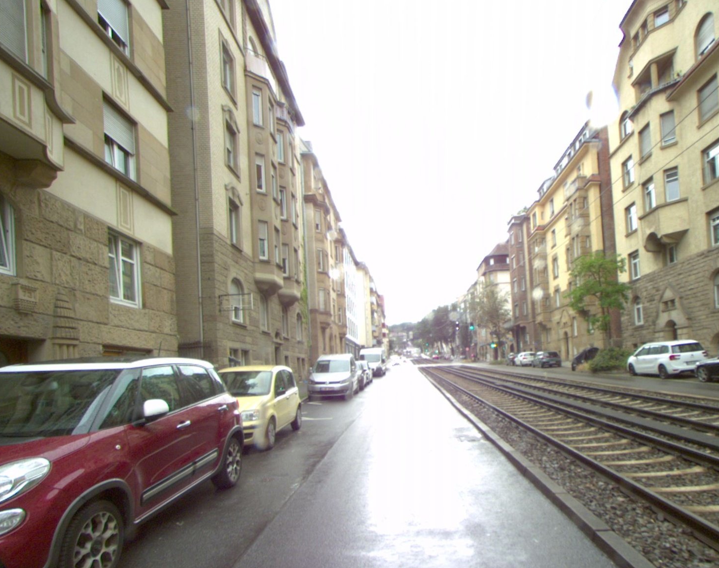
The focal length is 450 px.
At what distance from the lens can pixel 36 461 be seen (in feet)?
10.2

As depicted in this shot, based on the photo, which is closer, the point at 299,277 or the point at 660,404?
the point at 660,404

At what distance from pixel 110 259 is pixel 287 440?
641 cm

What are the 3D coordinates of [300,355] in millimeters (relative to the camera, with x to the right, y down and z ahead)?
(-3660, 4683, 28785)

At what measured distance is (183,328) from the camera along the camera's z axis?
673 inches

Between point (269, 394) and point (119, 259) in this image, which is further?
point (119, 259)

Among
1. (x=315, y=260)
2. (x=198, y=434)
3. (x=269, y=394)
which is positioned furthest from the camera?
(x=315, y=260)

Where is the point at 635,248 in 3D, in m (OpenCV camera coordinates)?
(19.21, -2.44, 30.04)

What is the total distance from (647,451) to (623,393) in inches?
347

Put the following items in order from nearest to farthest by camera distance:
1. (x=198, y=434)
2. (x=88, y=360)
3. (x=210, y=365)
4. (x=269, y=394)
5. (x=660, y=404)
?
(x=198, y=434) < (x=269, y=394) < (x=88, y=360) < (x=660, y=404) < (x=210, y=365)

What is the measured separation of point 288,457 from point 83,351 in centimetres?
537

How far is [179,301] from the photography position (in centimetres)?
1717

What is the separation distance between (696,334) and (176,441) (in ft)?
91.0

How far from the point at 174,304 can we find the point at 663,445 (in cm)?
1306

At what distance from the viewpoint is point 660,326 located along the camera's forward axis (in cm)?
2623

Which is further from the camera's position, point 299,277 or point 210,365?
point 299,277

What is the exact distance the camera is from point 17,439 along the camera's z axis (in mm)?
4611

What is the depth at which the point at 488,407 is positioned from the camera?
12407 millimetres

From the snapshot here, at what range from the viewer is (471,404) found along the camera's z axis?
568 inches

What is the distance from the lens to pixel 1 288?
8.45m

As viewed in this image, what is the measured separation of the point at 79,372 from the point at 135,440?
735 cm

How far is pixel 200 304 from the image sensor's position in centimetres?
1718

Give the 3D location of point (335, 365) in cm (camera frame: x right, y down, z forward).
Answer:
(-92, 344, 1862)
